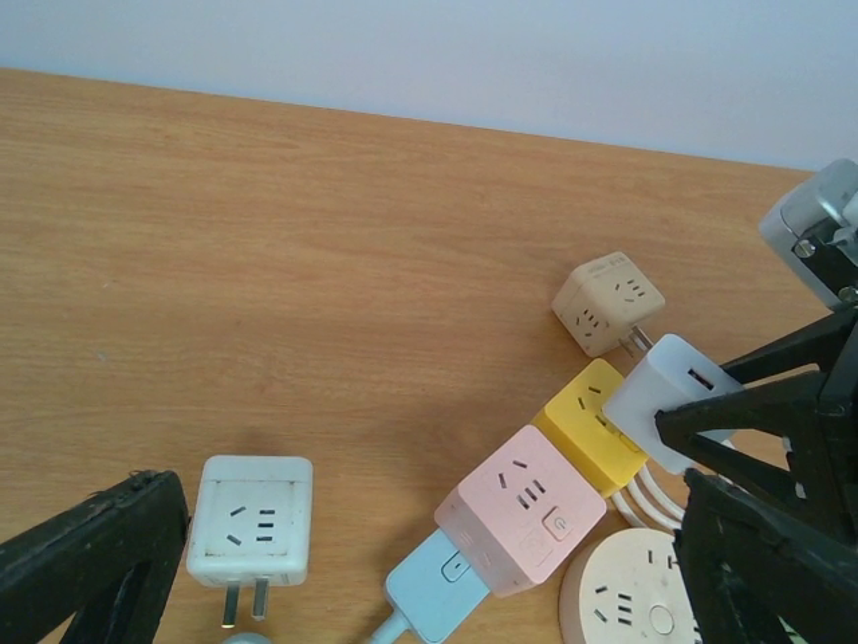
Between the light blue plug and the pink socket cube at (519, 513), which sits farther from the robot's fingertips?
the light blue plug
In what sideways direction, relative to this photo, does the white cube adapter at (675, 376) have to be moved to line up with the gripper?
left
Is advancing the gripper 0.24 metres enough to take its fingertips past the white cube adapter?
yes
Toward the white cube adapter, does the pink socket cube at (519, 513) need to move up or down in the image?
up
